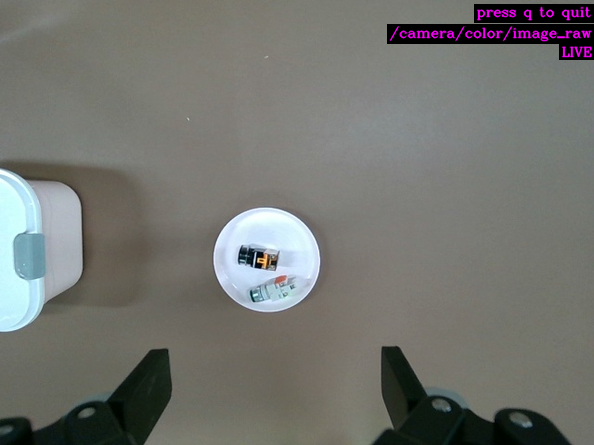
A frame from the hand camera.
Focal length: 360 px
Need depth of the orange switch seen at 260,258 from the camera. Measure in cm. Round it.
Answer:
60 cm
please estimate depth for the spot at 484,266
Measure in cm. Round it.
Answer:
61 cm
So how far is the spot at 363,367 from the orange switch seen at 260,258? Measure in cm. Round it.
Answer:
28 cm
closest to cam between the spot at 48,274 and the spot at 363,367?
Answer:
the spot at 48,274
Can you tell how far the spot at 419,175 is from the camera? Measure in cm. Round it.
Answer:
60 cm
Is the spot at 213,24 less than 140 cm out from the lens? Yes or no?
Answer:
yes
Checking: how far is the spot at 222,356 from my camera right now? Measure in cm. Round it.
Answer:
67 cm
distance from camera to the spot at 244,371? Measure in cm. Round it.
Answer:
67 cm
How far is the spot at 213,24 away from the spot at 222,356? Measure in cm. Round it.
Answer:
58 cm
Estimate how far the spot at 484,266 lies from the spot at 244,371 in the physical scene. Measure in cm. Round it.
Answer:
47 cm
